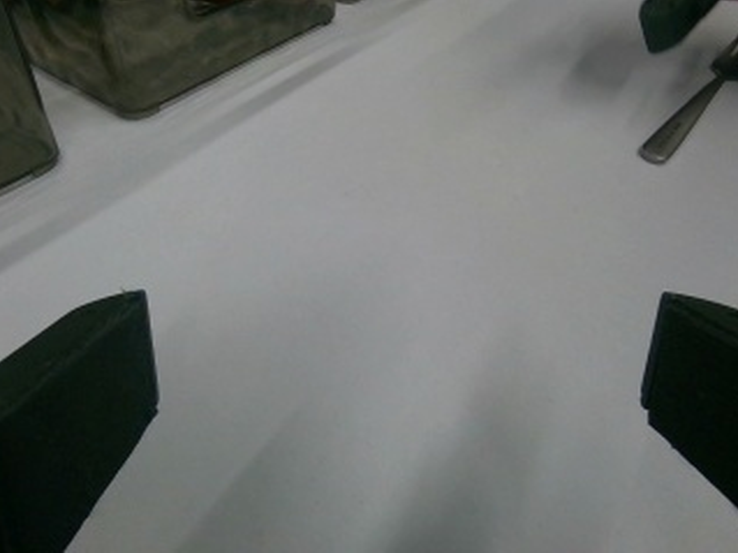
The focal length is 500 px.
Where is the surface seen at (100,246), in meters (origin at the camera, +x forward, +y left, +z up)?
(0.161, 0.088, 0.010)

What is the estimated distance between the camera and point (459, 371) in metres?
0.151

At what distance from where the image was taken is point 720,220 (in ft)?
0.713

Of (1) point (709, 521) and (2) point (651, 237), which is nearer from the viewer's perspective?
(1) point (709, 521)

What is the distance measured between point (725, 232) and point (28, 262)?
0.262 meters

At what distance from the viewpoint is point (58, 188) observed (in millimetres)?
175

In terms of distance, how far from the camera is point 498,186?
21.1 centimetres

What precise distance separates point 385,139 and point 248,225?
0.260 feet

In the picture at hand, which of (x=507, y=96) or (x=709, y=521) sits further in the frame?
(x=507, y=96)

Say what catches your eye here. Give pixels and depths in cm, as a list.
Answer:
- bare white table (385, 285): 16.8 cm
- metal fork (711, 84): 30.1 cm

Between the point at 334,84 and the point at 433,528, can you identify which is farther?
the point at 334,84

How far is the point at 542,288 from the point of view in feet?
0.584

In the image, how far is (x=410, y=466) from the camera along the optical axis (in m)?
0.130

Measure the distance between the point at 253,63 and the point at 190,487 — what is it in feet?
0.663

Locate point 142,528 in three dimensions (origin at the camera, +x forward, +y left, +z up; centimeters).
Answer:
(11.2, 5.1, -5.7)

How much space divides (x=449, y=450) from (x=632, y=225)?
0.429 feet

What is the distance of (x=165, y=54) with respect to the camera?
199 mm

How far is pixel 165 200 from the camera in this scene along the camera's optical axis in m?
0.179
